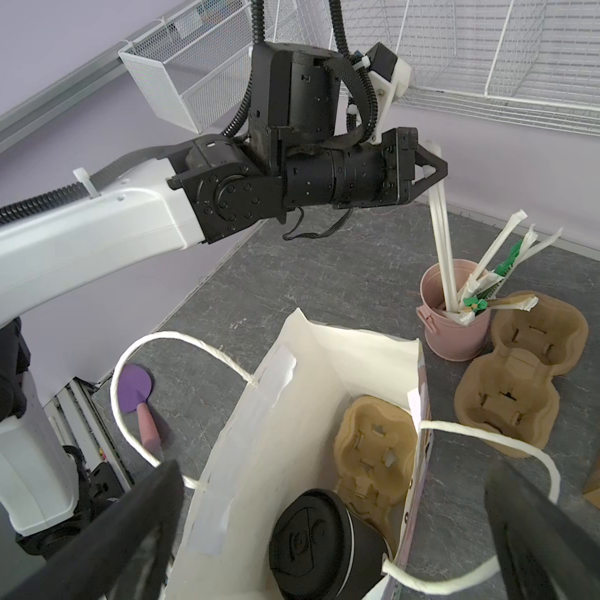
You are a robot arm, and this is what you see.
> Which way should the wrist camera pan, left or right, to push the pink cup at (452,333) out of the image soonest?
left
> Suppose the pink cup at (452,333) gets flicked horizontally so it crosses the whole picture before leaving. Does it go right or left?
left
